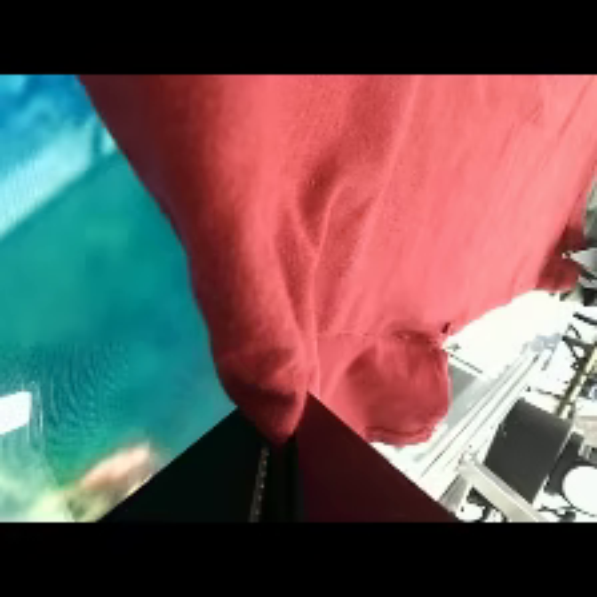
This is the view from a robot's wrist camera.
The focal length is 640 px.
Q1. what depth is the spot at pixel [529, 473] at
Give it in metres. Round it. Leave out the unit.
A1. 0.75

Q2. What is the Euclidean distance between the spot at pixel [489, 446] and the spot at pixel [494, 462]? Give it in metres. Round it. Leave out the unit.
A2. 0.02

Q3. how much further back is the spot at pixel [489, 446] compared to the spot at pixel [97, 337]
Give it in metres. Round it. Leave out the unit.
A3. 0.56

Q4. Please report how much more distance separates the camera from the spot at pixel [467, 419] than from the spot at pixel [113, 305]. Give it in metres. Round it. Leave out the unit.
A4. 0.48

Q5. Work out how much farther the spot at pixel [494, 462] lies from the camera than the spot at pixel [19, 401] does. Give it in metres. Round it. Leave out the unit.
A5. 0.58

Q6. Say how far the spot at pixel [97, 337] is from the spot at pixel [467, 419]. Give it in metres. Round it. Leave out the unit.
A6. 0.55

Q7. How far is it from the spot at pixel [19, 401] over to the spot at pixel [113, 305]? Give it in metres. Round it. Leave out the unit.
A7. 0.04

